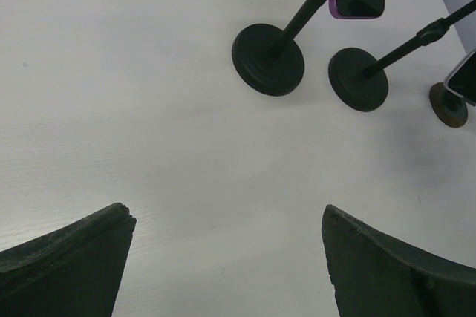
the phone stand seen at x=266, y=55 left/right of gripper: Right.
the phone stand seen at x=266, y=55 forward offset from the jaw tips along the approach axis: 33 cm.
